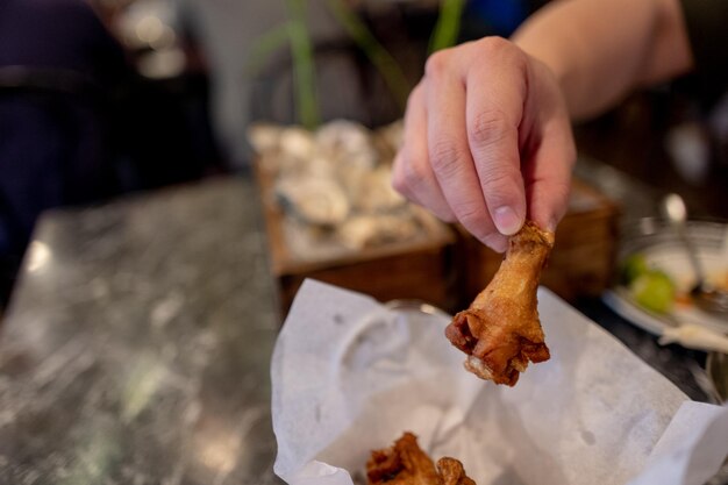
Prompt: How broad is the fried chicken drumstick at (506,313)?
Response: About 42 mm

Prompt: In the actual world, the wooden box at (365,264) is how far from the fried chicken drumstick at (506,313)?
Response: About 206 mm

